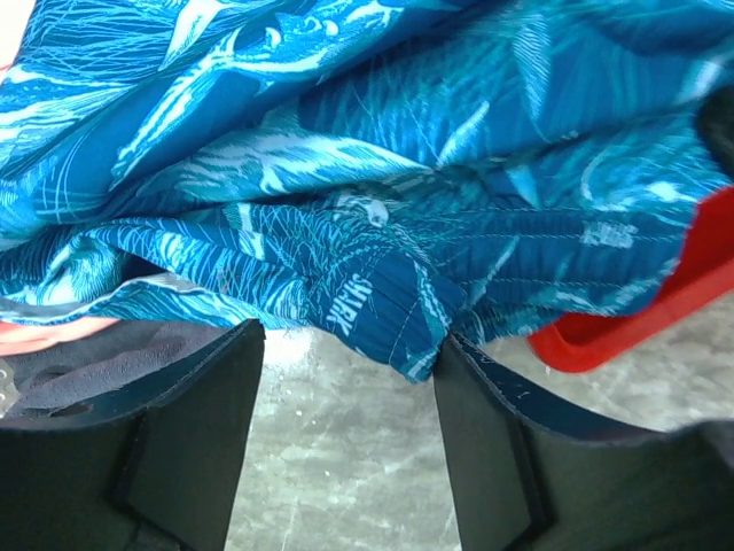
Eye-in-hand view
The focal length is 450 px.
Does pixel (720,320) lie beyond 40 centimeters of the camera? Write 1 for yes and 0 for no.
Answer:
0
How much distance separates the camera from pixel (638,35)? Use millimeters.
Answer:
Maybe 127 millimeters.
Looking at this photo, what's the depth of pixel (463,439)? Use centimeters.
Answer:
Roughly 10.0 centimeters.
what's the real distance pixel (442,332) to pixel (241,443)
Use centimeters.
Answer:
About 6.3 centimeters.
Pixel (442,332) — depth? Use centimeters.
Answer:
12.4 centimeters.
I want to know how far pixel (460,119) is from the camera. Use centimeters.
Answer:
Roughly 13.5 centimeters from the viewpoint.
